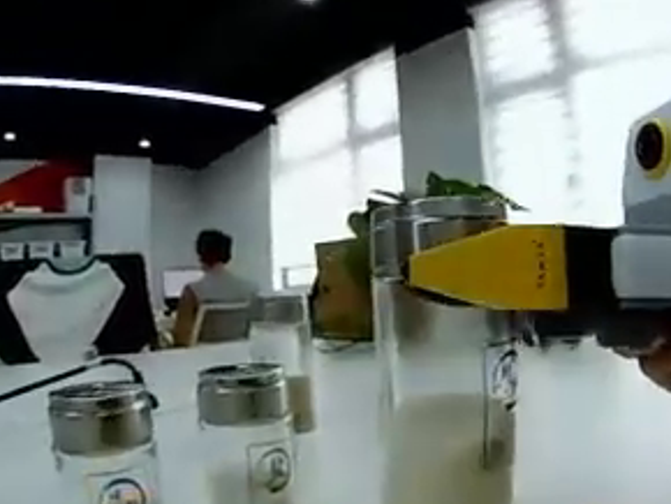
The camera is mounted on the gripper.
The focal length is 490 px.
The camera depth at the surface at (x=218, y=31) is 3.46 meters.
Looking through the camera, the surface at (x=170, y=428) is about 0.41 meters away.
Between the surface at (x=544, y=126) and the surface at (x=89, y=438), the one more in the foreground is the surface at (x=89, y=438).
Behind the surface at (x=450, y=297), at a greater camera distance, sits the surface at (x=181, y=255), by 5.15 meters.
The surface at (x=216, y=213) is at a depth of 5.35 meters.
